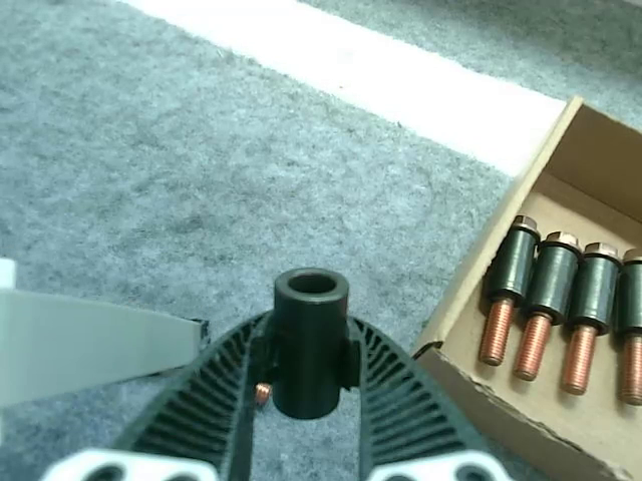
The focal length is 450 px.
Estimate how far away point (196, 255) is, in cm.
21.4
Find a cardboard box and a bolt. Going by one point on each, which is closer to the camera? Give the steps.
Cardboard box: at (580, 187), depth ≈ 25.6 cm
Bolt: at (509, 273), depth ≈ 20.9 cm
Compare the depths: 20.9 < 25.6
Answer: bolt
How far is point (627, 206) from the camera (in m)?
0.248
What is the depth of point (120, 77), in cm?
26.2
